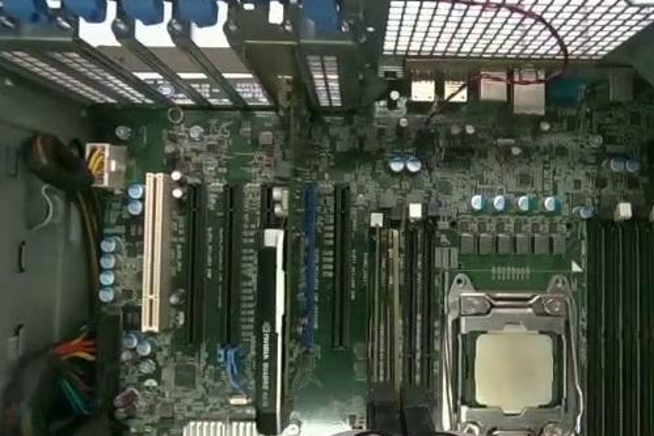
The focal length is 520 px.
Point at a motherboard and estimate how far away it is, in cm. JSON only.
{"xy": [286, 324], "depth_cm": 22.1}
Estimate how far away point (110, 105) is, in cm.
28.6
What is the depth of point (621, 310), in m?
0.293
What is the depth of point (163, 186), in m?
0.280
